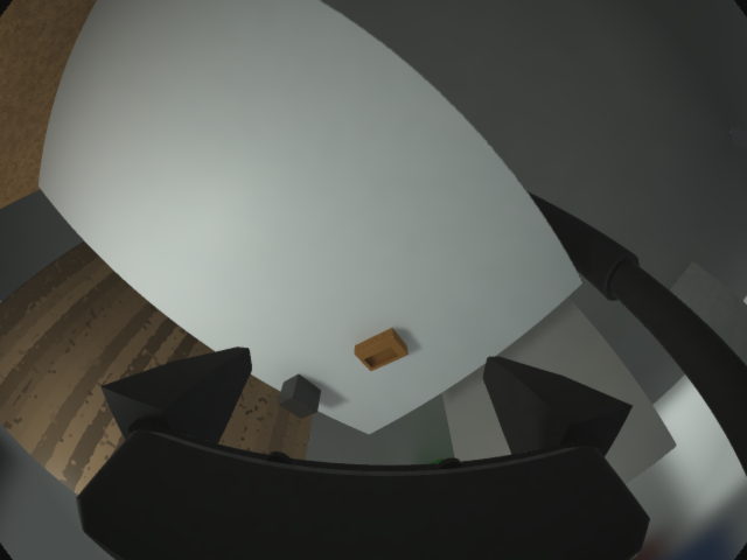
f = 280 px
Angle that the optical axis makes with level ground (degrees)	60
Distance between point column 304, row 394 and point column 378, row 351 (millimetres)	152
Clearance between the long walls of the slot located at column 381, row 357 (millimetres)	22
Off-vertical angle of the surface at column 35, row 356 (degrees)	0
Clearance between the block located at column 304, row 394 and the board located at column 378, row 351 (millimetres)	116
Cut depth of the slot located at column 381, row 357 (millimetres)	11
